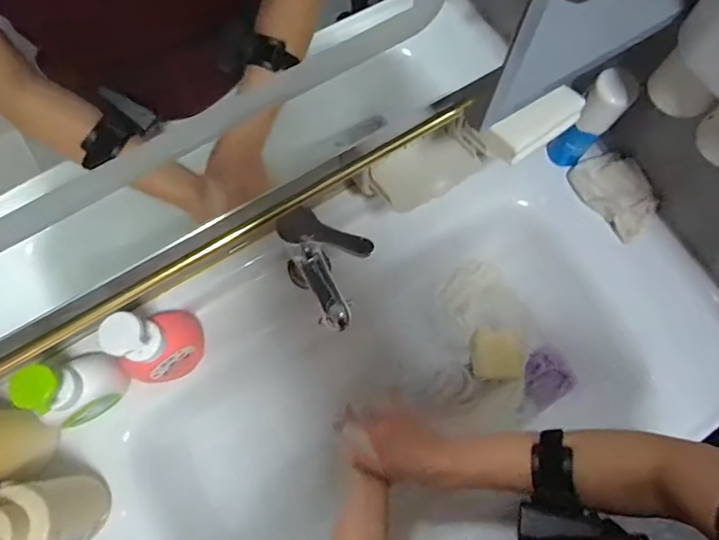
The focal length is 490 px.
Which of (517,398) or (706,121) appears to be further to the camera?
(517,398)

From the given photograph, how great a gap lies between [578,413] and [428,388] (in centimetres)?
21.1

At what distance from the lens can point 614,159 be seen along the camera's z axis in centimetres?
69.6

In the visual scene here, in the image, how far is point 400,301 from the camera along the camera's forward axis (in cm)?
76.1

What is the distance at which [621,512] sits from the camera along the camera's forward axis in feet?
1.41

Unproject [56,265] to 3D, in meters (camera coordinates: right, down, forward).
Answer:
(-0.427, -0.006, 0.687)

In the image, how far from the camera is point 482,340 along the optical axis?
740 mm

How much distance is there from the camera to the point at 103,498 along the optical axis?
57.1cm

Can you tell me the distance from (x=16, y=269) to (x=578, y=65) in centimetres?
74.0

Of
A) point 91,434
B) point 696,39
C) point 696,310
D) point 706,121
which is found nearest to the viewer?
point 696,39

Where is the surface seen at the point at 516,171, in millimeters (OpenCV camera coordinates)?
(227, -142, 705)

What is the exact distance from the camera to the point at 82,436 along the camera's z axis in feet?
1.89

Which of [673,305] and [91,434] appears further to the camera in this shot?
[673,305]

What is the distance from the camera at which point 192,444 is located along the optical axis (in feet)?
2.08

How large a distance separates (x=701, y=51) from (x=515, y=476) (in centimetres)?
41.4

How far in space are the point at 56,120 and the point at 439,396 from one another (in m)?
0.61

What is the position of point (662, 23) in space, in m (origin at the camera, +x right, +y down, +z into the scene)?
(0.289, -0.235, 0.465)

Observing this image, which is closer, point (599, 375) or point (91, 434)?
point (91, 434)

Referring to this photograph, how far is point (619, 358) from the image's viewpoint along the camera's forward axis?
676 millimetres

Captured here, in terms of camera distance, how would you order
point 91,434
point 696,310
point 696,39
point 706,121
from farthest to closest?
1. point 696,310
2. point 91,434
3. point 706,121
4. point 696,39

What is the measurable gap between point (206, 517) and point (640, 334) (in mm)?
620

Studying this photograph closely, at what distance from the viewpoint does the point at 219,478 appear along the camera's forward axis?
0.63 meters

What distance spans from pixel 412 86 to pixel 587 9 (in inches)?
12.41
